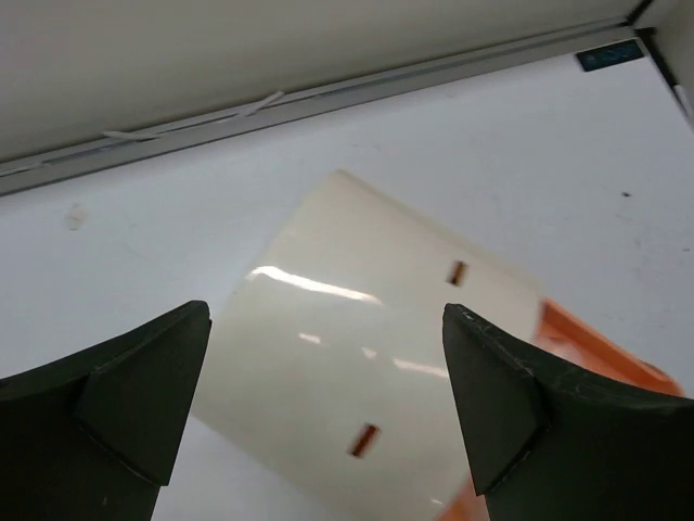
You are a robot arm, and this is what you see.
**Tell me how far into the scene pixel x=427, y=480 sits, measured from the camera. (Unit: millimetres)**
230mm

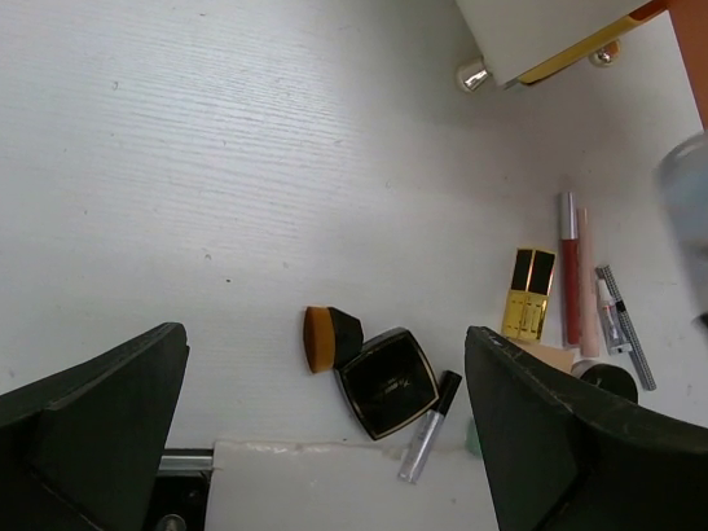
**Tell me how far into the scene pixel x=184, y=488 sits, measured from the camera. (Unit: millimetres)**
339mm

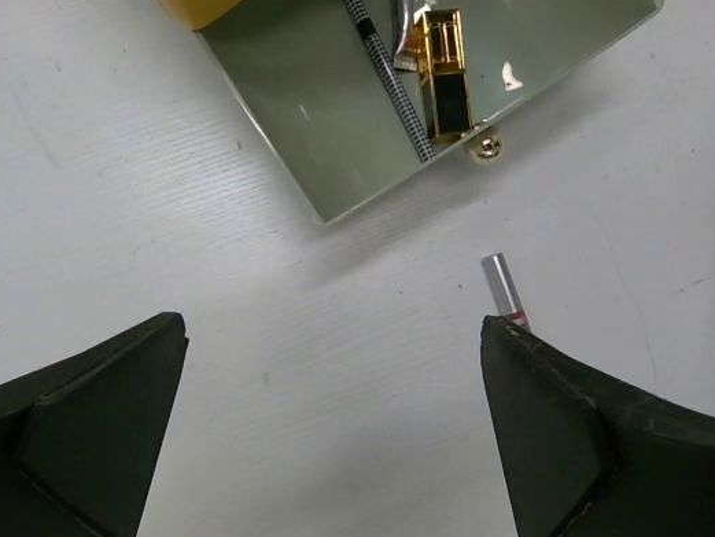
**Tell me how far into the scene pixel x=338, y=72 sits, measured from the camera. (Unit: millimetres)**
333mm

